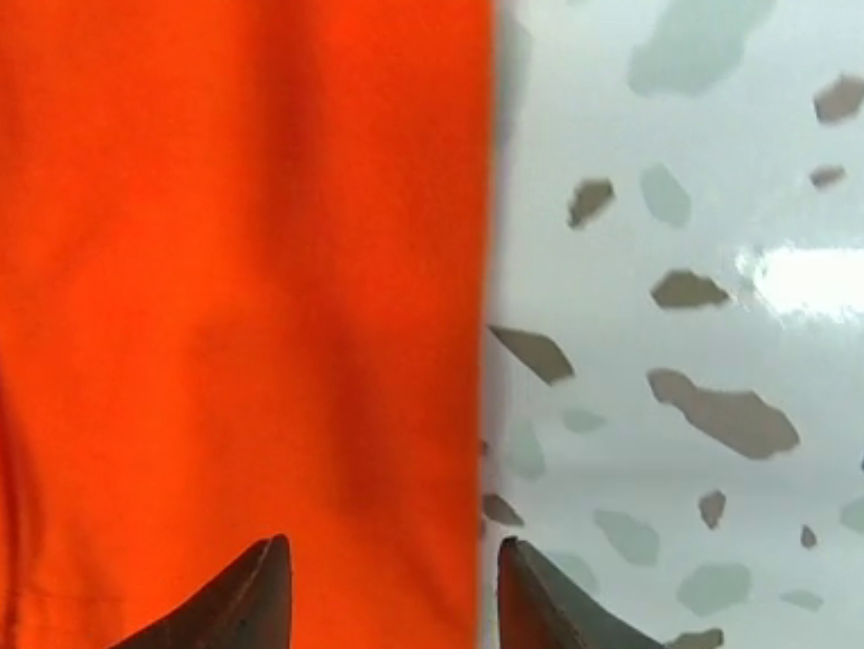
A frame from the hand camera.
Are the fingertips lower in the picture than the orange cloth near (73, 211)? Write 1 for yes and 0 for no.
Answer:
1
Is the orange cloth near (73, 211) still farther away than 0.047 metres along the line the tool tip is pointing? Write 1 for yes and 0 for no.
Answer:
1
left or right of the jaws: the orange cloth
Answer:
left
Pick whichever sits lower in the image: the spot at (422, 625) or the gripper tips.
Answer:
the spot at (422, 625)
